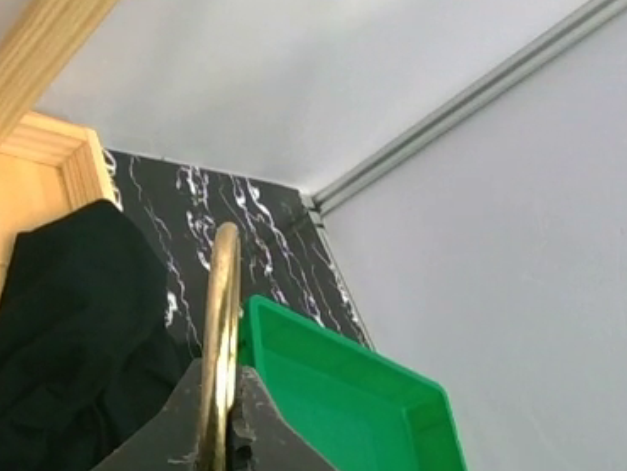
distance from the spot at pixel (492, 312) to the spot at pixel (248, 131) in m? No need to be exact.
0.42 m or so.
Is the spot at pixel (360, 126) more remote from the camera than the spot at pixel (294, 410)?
Yes
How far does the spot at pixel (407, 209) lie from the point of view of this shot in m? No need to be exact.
1.02 m from the camera.
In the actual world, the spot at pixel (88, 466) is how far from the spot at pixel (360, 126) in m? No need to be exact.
Roughly 0.62 m.
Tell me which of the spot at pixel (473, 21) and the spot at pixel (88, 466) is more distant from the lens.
Farther: the spot at pixel (473, 21)
